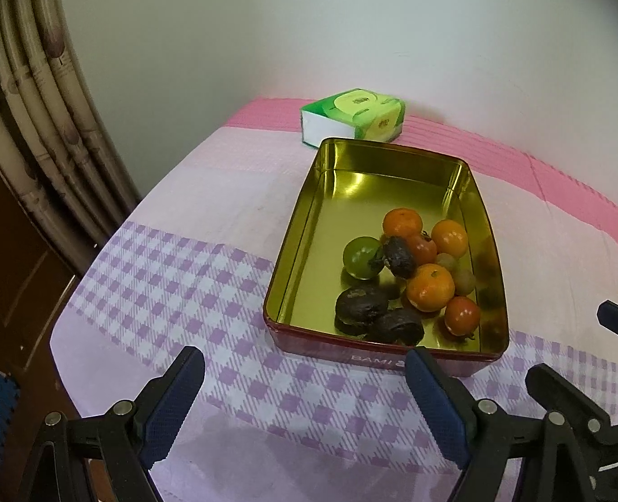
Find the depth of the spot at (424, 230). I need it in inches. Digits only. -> 11.0
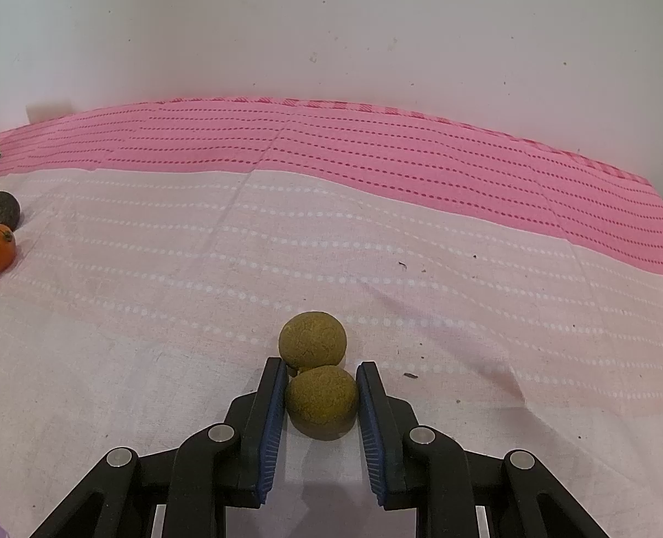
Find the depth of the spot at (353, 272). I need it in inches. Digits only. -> 6.5
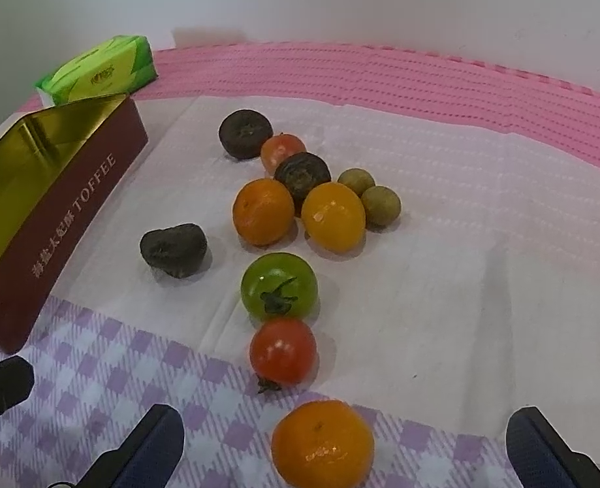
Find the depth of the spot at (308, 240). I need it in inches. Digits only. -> 9.6
